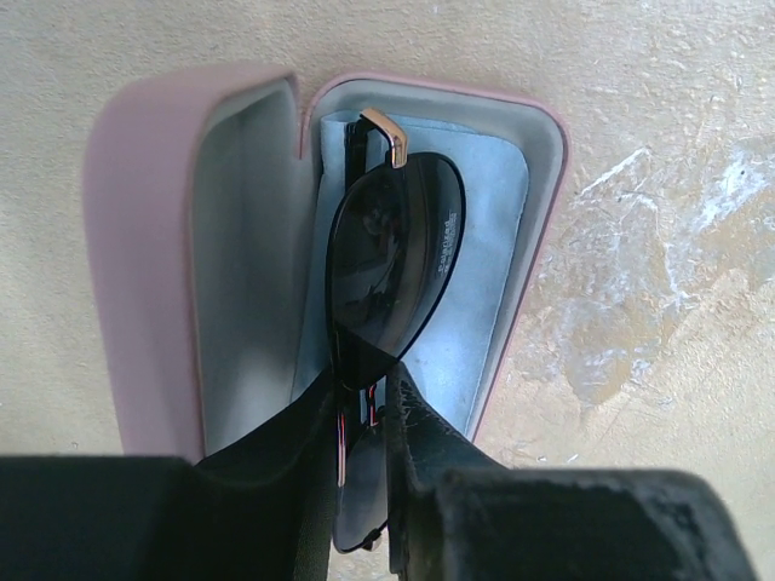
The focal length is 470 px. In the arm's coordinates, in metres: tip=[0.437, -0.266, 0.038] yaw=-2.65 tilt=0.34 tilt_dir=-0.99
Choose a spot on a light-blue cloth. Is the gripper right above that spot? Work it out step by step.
Light-blue cloth: pixel (445, 362)
Where the gripper would land: (371, 338)
Gap right in the picture ≈ 0.027 m
Gap up in the picture ≈ -0.010 m
Picture right, in the arm's axes = (cos(yaw), sin(yaw)) = (cos(-2.65), sin(-2.65)) = (-0.882, -0.472)
Picture up, in the arm's axes = (-sin(yaw), cos(yaw)) = (0.472, -0.882)
Move = gap right · picture right + gap up · picture up = 0.027 · (-0.882, -0.472) + (-0.010) · (0.472, -0.882) = (-0.029, -0.004) m
Target = tip + move = (0.437, -0.266) + (-0.029, -0.004) = (0.408, -0.270) m
Length of the move = √((-0.029)² + (-0.004)²) = 0.029 m
Lined up (within 0.02 m)? 0.029 ≥ 0.02, so no
